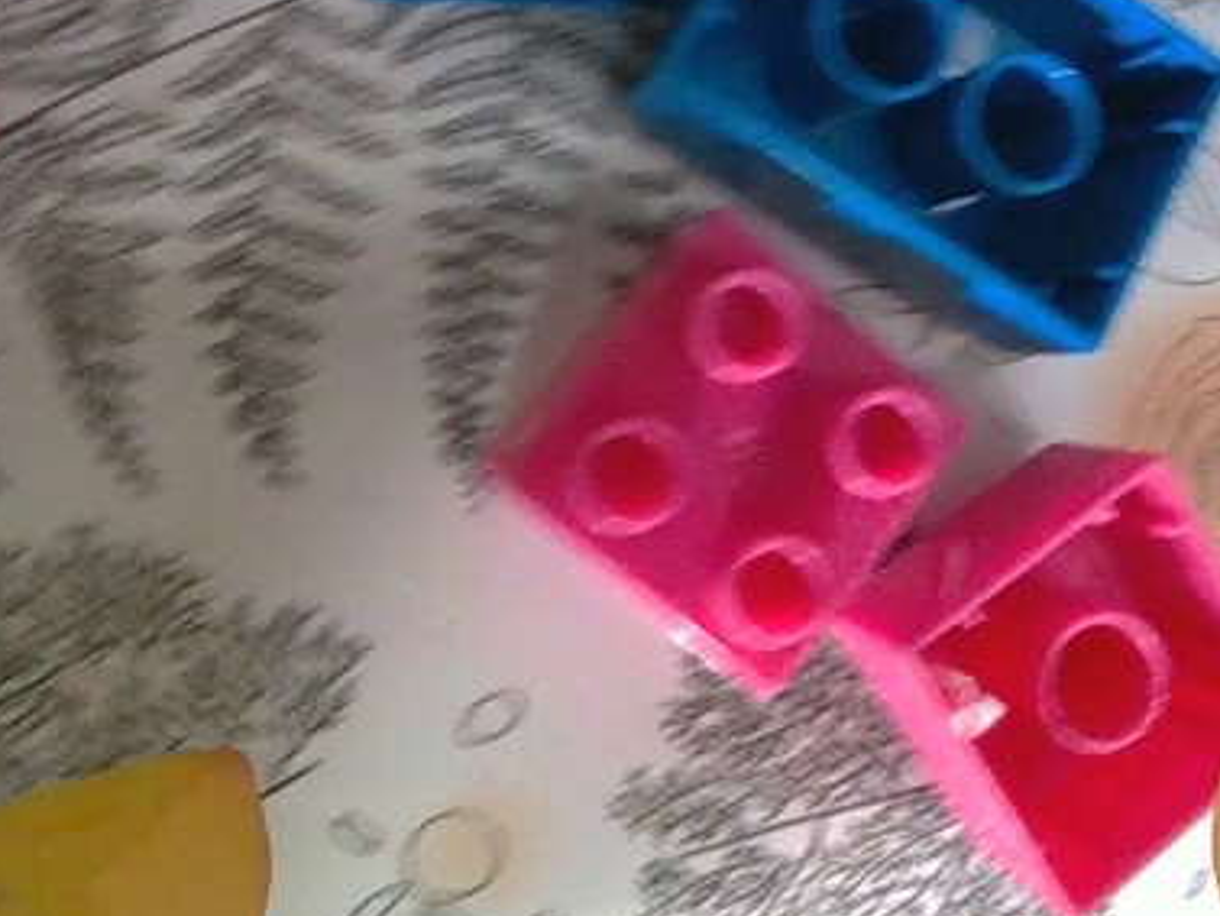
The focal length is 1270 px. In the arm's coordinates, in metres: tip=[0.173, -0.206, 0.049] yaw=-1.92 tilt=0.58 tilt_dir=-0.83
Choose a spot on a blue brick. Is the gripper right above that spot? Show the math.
Blue brick: at (933, 63)
Going straight down, the gripper lands at: (638, 701)
Error right in the image ≈ 0.023 m
Error up in the image ≈ 0.060 m
Image right, in the arm's axes = (cos(yaw), sin(yaw)) = (cos(-1.92), sin(-1.92)) = (-0.342, -0.940)
Image up, in the arm's axes = (-sin(yaw), cos(yaw)) = (0.940, -0.342)
Move = error right × image right + error up × image up = 0.023 × (-0.342, -0.940) + 0.060 × (0.940, -0.342) = (0.049, -0.042) m
New position = tip + move = (0.173, -0.206) + (0.049, -0.042) = (0.222, -0.248) m
Length of the move = √(0.049² + (-0.042)²) = 0.065 m
Lined up (within 0.02 m)? 0.065 ≥ 0.02, so no
